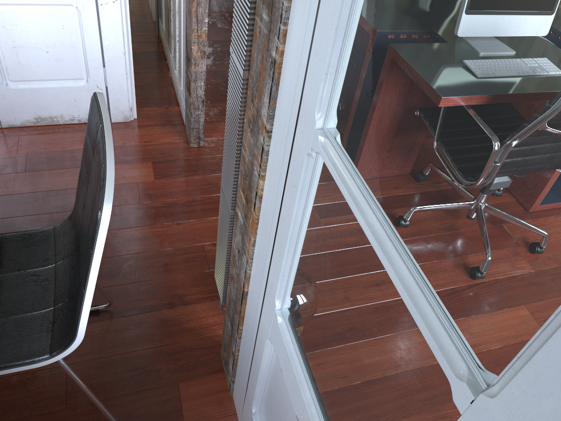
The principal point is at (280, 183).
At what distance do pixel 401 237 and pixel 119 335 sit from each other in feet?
4.68

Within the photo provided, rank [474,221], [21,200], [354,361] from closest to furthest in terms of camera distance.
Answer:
[474,221], [354,361], [21,200]

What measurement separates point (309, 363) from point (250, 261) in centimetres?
33

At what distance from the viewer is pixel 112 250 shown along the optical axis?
77.0 inches

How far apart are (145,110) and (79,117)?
1.16 feet

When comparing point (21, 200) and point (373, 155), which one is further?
point (21, 200)

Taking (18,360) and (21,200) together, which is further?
(21,200)

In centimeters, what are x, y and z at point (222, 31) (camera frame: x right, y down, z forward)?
(-43, -113, 360)

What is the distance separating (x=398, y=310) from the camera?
0.55 m

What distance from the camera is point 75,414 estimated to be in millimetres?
1476

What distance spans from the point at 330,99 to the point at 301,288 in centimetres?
36

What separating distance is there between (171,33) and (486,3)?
106 inches

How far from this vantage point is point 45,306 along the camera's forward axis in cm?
122

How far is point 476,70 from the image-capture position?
397mm

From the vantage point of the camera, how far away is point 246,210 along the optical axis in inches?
43.8

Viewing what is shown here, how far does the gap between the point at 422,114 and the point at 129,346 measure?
58.8 inches

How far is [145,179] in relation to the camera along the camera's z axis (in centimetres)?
229

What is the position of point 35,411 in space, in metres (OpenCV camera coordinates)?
(-0.74, 0.69, 1.47)

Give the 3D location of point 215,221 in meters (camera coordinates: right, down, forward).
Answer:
(-0.29, 0.17, 2.15)

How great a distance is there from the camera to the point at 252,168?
3.36 feet

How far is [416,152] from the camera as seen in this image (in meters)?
0.49

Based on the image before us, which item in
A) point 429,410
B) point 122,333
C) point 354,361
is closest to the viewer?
point 429,410
